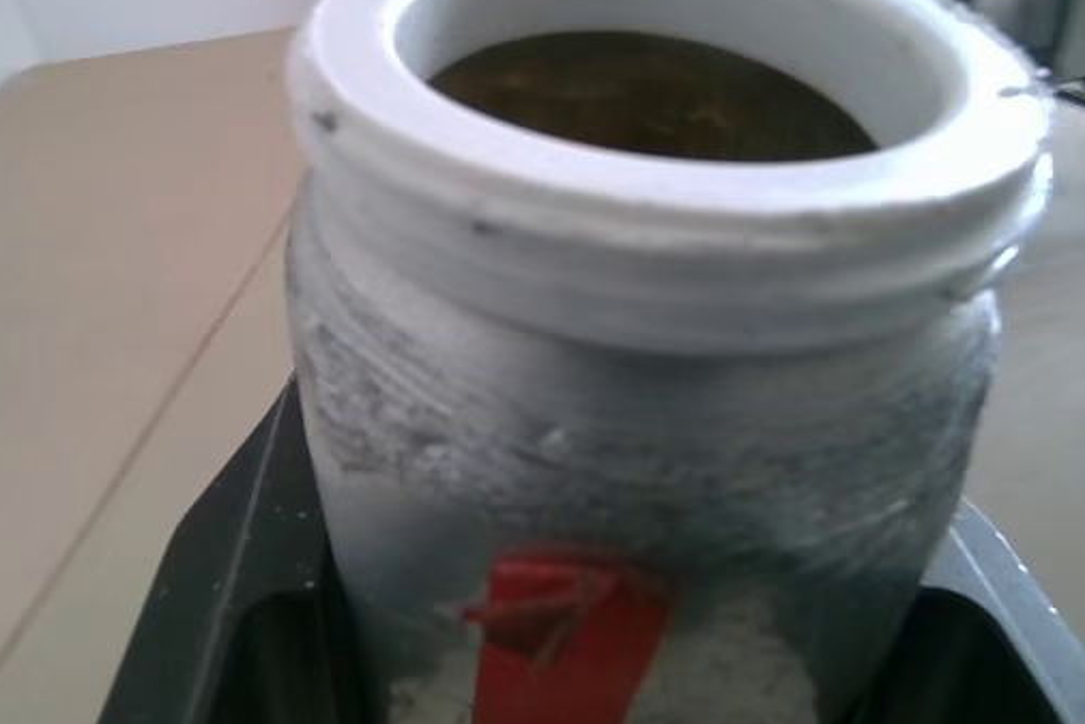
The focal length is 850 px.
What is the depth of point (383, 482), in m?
0.056
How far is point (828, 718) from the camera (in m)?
0.064
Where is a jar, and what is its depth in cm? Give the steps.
Location: (675, 439)
Opposite edges: (296, 353), (992, 361)
Size in pixels = √((992 − 296)² + (361 − 353)²) = 696 px
Real size ≈ 4.7 cm
Depth = focal length × real size ÷ size in pixels = 850 × 4.7 ÷ 696 = 5.7 cm
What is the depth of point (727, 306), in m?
0.049
